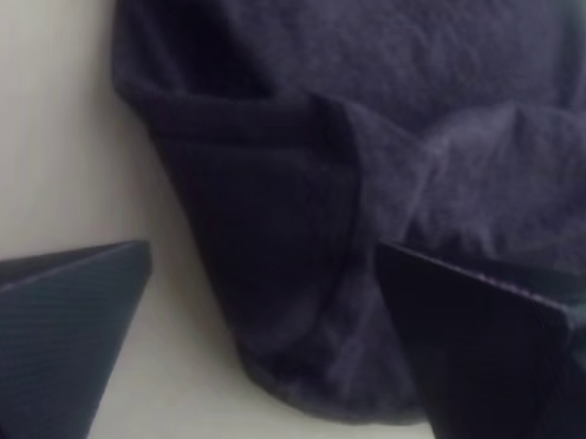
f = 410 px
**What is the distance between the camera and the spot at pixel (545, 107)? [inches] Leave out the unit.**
7

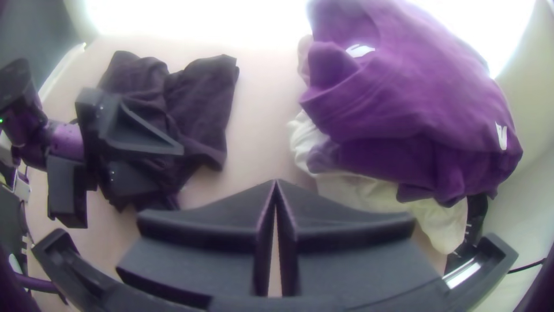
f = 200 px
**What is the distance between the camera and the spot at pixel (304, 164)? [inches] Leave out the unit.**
8

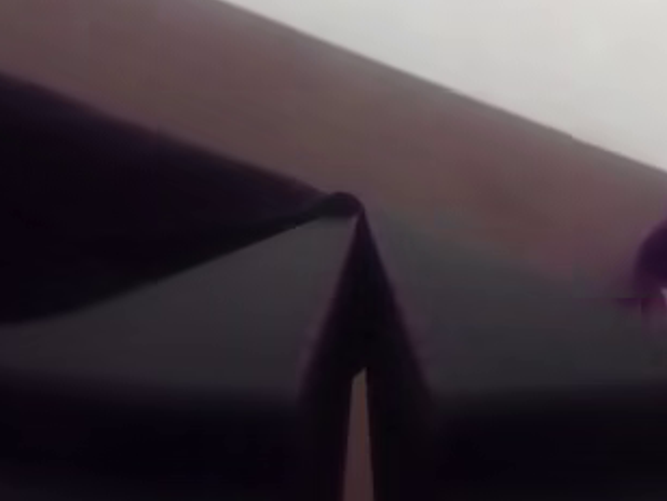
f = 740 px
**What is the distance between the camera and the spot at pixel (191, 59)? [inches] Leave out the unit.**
10

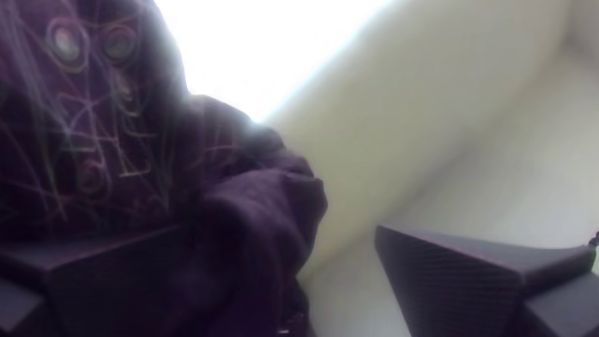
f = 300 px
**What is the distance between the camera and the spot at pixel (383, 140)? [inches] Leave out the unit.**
31

